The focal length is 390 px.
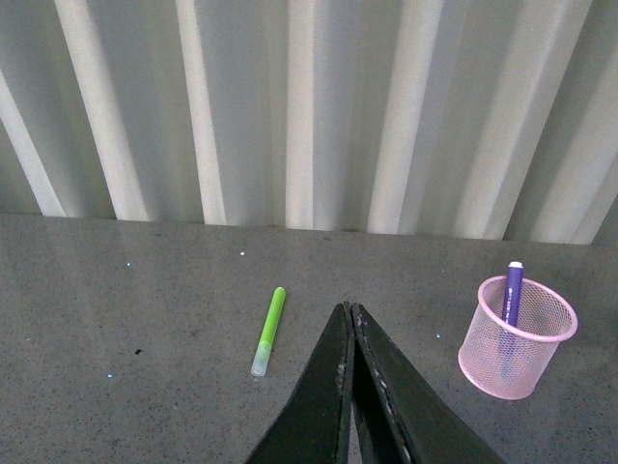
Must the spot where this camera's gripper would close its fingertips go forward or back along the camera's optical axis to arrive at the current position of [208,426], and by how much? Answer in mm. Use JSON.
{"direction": "forward", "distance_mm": 259}

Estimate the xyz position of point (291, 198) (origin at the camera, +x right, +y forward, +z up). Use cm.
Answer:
(-3.0, 65.1, 6.5)

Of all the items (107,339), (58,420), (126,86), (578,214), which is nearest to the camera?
(58,420)

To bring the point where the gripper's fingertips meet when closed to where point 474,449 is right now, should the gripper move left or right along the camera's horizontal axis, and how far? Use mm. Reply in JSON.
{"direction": "right", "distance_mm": 16}

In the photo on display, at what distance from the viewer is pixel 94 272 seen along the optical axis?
0.555 metres

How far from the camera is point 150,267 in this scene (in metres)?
0.568

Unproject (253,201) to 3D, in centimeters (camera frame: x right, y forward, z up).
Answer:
(-9.8, 68.7, 6.3)

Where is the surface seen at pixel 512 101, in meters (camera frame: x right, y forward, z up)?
(0.295, 0.554, 0.197)

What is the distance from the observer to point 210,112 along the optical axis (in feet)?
1.814

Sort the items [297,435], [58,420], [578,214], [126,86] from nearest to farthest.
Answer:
[297,435] → [58,420] → [126,86] → [578,214]

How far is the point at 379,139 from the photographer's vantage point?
0.604m

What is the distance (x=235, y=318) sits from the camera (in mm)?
483

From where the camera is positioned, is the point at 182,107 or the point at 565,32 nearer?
the point at 565,32

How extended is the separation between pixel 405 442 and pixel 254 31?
1.894ft

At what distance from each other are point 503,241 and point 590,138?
202 mm

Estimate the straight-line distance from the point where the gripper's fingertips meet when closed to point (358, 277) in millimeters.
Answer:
469

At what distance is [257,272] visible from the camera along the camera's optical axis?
0.567 m

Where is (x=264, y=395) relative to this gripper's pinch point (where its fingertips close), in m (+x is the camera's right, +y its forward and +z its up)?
(-0.054, 0.291, -0.141)

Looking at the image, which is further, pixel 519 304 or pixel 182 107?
pixel 182 107

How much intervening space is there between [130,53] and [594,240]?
827 millimetres

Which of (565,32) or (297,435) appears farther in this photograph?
(565,32)

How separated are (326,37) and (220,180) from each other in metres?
0.263

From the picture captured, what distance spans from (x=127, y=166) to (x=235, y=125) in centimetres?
19.2

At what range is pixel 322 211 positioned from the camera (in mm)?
652

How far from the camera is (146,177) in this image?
64.8 centimetres

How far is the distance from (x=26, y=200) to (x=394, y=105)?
66.5 cm

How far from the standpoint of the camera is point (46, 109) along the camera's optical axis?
1.950 feet
